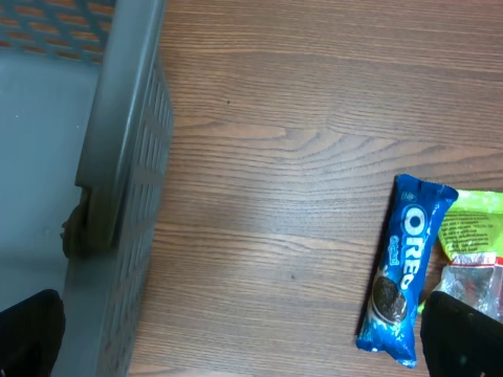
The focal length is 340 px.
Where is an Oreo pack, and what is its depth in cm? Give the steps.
Position in the image: (423, 198)
Edge pixels: (385, 351), (428, 182)
Size in pixels = √((428 - 385)² + (351 - 182)²) = 174 px
Real size ≈ 18.8 cm
Distance = focal length × real size / size in pixels = 340 × 18.8 / 174 = 36.7 cm
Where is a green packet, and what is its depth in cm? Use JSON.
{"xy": [499, 225], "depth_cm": 36.5}
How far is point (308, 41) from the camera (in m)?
0.397
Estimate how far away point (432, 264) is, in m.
0.390
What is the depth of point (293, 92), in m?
0.394
